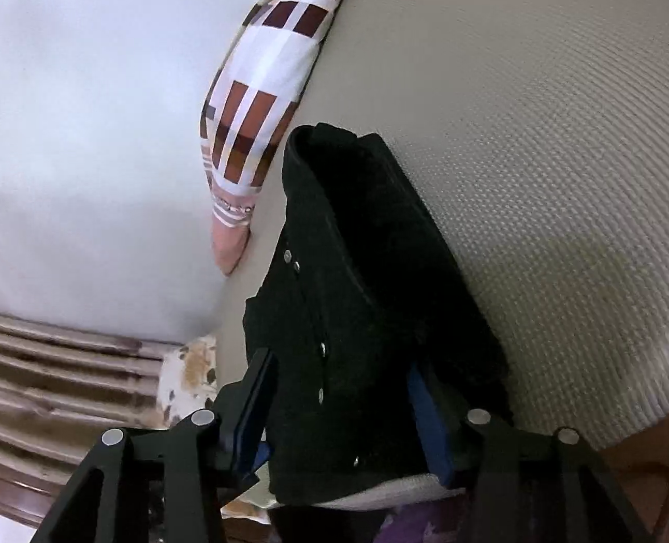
Checking the spot at pixel <238, 253> against the spot at pixel <103, 373>, the farther from the camera turns out to be the spot at pixel <103, 373>.
Checking the spot at pixel <586, 373> against the spot at pixel <267, 139>, the farther from the camera turns out to be the spot at pixel <267, 139>.
Checking the spot at pixel <305, 24> against the spot at pixel <223, 96>, the farther from the camera turns out to be the spot at pixel <223, 96>.
